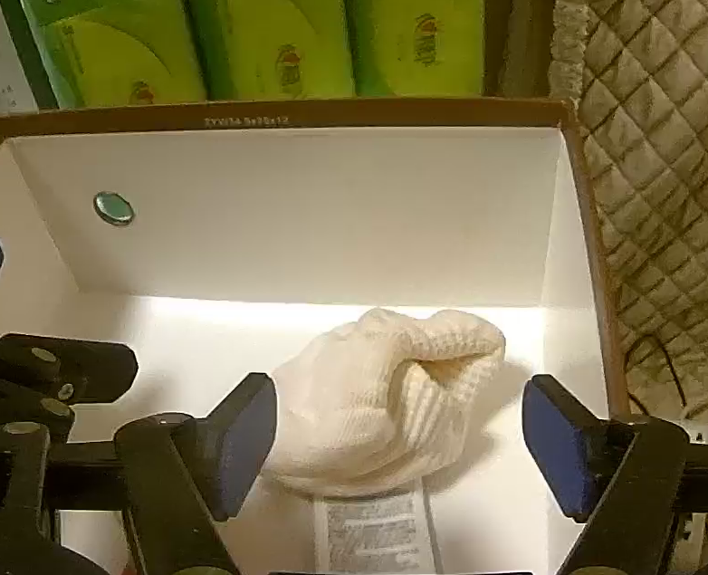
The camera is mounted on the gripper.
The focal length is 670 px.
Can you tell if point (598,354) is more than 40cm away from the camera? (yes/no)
no
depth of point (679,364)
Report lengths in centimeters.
61.3cm
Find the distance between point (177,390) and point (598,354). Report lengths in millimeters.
201mm
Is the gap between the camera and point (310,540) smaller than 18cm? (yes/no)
no
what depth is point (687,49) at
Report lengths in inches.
15.5in
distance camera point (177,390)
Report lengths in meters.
0.307m
